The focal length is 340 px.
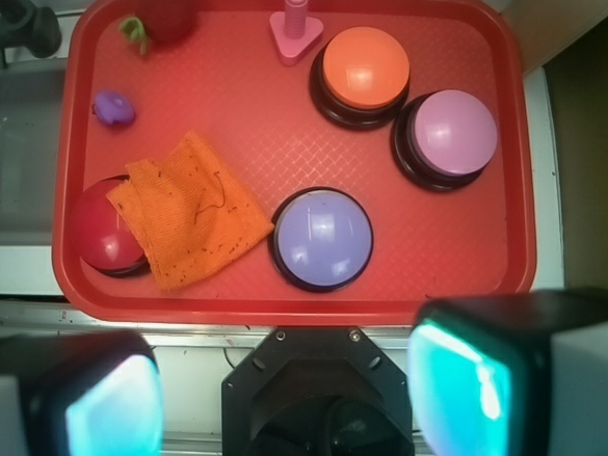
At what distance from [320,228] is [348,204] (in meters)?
0.029

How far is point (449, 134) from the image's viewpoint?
27.2 cm

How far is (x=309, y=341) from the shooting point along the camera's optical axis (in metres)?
0.277

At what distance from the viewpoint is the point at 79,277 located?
0.276m

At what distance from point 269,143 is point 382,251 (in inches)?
5.29

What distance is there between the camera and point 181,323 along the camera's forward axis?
27.7cm

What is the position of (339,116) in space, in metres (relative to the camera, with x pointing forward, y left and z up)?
(0.290, -0.030, 0.094)

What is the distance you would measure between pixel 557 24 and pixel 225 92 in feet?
0.935

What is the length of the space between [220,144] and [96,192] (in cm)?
10.7

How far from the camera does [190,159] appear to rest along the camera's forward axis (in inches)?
10.78

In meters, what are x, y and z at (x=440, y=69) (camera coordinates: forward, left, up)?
(0.311, -0.125, 0.145)

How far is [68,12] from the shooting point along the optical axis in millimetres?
305

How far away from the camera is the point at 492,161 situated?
30.8 cm

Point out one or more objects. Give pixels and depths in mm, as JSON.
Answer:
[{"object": "strawberry", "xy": [166, 10], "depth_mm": 272}, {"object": "toy", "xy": [113, 106], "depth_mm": 272}]

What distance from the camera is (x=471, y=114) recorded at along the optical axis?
10.73 inches
